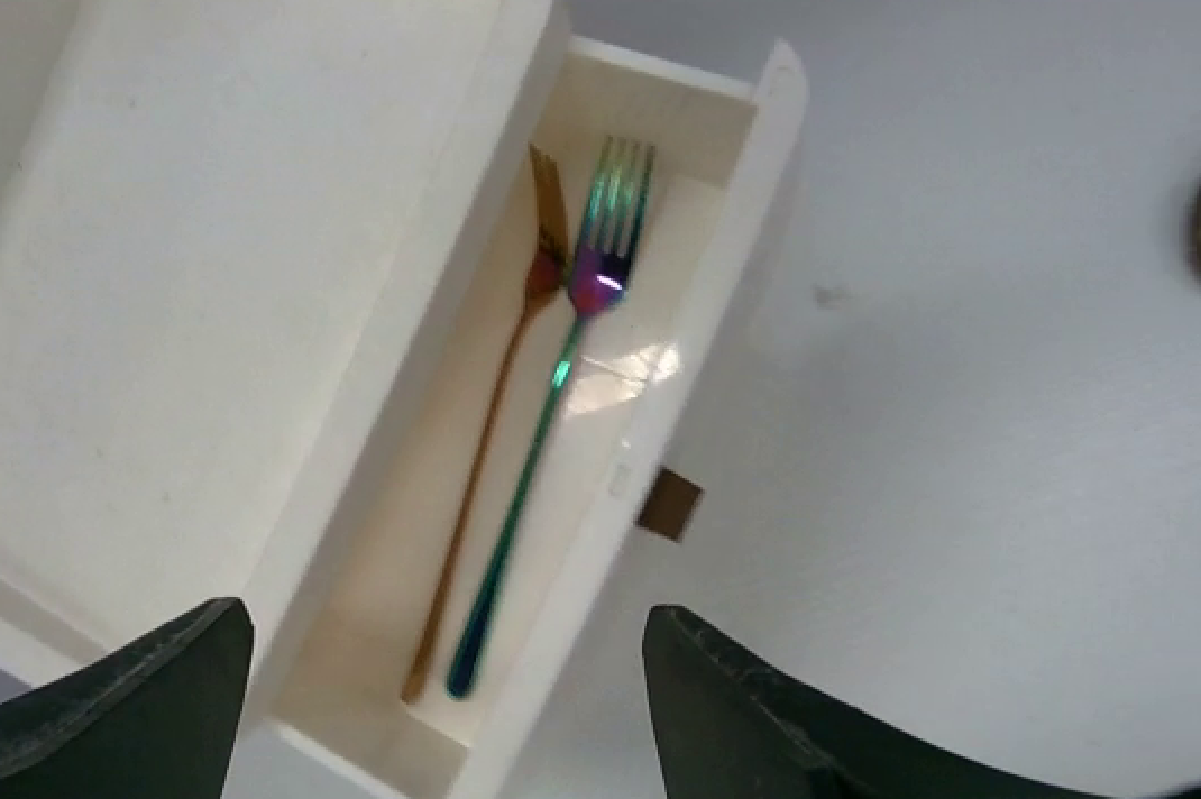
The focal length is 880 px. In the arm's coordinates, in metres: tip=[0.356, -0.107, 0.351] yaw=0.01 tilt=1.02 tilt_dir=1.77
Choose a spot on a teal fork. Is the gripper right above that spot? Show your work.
Teal fork: at (609, 236)
Spot straight below the gripper: (572, 618)
Error right in the image ≈ 0.006 m
Error up in the image ≈ 0.134 m
Image right, in the arm's axes = (cos(yaw), sin(yaw)) = (cos(0.01), sin(0.01)) = (1.000, 0.010)
Image up, in the arm's axes = (-sin(yaw), cos(yaw)) = (-0.010, 1.000)
Move = error right × image right + error up × image up = 0.006 × (1.000, 0.010) + 0.134 × (-0.010, 1.000) = (0.005, 0.134) m
New position = tip + move = (0.356, -0.107) + (0.005, 0.134) = (0.361, 0.027) m
Length of the move = √(0.005² + 0.134²) = 0.134 m
Lined up (within 0.02 m)? 0.134 ≥ 0.02, so no
